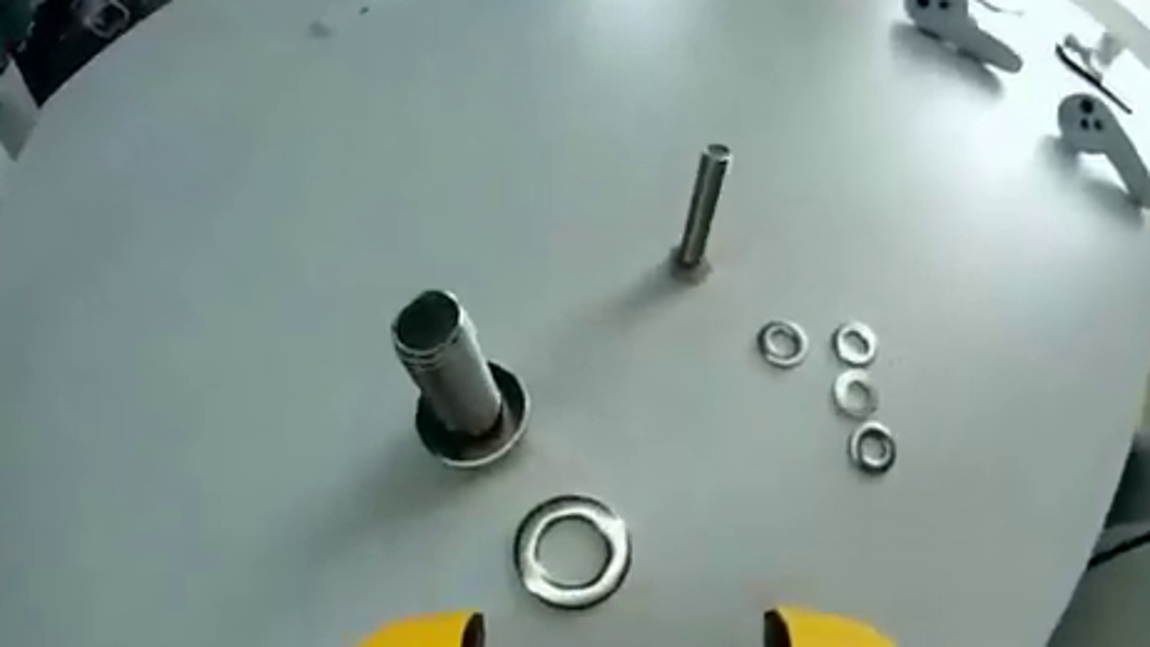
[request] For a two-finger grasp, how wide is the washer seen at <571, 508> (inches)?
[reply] 1.4 inches
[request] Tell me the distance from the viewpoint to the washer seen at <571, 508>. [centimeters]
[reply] 16.2 centimeters
